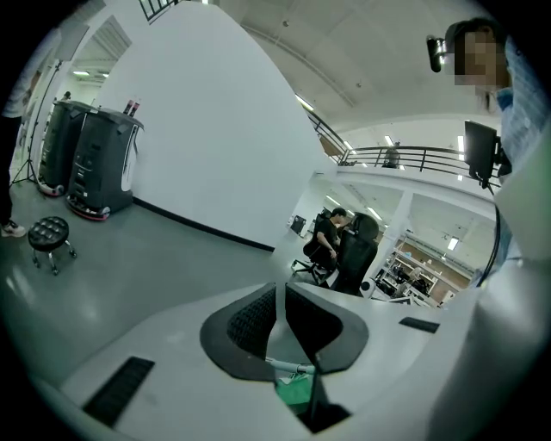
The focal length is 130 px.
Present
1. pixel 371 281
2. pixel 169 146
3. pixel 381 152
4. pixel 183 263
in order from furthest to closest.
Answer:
pixel 381 152 → pixel 371 281 → pixel 169 146 → pixel 183 263

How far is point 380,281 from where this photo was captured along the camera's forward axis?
231.5 centimetres

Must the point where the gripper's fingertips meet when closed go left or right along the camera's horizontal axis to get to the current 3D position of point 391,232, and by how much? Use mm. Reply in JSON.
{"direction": "right", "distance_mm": 2343}

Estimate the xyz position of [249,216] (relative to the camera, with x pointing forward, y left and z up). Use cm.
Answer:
(199.7, 44.7, 6.0)

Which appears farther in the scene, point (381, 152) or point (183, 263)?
point (381, 152)

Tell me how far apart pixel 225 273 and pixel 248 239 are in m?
0.901

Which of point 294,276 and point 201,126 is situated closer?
point 201,126

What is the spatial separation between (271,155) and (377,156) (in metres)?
3.435

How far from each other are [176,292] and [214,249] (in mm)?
807

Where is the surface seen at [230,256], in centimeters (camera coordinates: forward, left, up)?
(160.9, 62.1, -46.7)

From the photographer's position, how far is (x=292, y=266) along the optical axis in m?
2.239

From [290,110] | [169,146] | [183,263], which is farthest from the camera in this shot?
[290,110]

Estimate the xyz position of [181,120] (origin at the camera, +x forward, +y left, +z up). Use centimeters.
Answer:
(114.1, 118.8, 123.6)

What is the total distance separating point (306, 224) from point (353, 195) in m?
2.476

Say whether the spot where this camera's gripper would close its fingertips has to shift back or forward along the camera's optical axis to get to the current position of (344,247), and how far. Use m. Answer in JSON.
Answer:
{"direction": "forward", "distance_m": 0.985}

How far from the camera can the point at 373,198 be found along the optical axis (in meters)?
4.315

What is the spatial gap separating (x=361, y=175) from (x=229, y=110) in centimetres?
366.9

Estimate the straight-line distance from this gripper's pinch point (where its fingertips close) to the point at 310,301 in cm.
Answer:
3.9

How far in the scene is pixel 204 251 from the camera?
140.4 centimetres

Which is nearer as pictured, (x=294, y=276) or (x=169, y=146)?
(x=169, y=146)

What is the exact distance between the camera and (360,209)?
5.391 m

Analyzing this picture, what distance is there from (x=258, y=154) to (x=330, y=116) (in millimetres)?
4635

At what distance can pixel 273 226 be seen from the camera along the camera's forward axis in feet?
7.367

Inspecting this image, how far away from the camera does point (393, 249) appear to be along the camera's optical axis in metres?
2.239

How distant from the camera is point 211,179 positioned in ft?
5.193

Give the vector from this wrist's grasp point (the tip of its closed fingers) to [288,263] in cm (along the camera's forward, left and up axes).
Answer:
(217.4, -19.0, -73.6)

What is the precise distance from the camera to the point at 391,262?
7.778 feet
